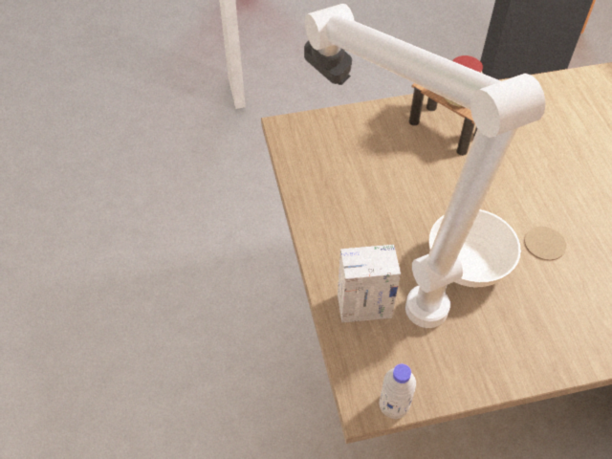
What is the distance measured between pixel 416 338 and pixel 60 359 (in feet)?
4.014

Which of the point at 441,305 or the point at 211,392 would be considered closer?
the point at 441,305

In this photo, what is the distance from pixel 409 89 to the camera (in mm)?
2842

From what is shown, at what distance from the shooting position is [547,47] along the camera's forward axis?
252.8cm

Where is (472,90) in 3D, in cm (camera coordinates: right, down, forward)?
(22.1, -18.5, 93.8)

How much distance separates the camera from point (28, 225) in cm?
243.1

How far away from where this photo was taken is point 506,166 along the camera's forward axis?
165.2 cm

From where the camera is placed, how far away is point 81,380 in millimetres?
2087

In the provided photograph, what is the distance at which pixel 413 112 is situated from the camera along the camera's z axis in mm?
1700

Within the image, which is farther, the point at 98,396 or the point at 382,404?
the point at 98,396

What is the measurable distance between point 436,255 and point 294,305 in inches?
41.95

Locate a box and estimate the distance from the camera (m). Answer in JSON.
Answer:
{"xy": [367, 283], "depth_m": 1.295}

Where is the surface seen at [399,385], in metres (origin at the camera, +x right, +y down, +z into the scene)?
(0.158, 0.265, 1.200)

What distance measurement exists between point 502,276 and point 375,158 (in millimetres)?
445

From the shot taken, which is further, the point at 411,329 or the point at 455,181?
the point at 455,181

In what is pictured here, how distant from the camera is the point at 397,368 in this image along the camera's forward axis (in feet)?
3.928

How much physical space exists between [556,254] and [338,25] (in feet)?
2.247

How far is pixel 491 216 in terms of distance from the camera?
4.849ft
